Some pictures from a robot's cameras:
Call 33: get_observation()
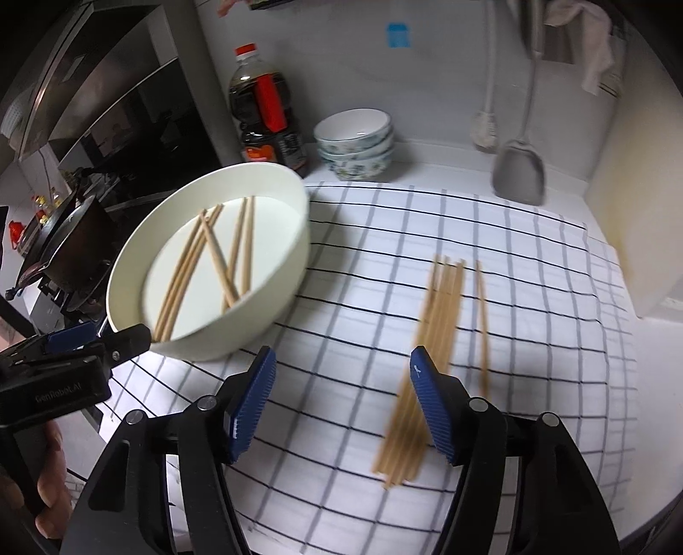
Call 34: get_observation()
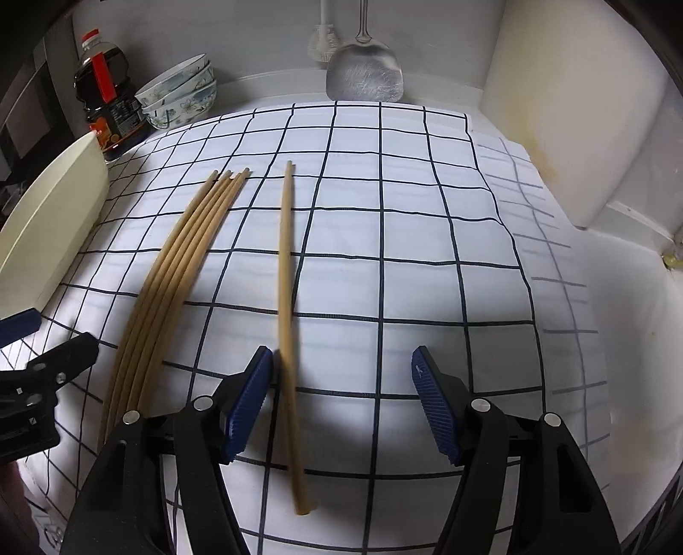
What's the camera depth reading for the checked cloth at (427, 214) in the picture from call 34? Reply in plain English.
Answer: I'd estimate 16.9 cm.
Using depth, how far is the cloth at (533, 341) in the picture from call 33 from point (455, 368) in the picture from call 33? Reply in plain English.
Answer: Roughly 9.6 cm.
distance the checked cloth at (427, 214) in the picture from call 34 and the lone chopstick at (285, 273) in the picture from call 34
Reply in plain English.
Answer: Around 10.3 cm.
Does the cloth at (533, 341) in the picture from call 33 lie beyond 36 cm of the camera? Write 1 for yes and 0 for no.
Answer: 0
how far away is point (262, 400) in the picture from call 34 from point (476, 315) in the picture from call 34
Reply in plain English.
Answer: Roughly 11.7 cm.
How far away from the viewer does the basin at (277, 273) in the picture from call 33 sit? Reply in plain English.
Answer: Roughly 21.4 cm.
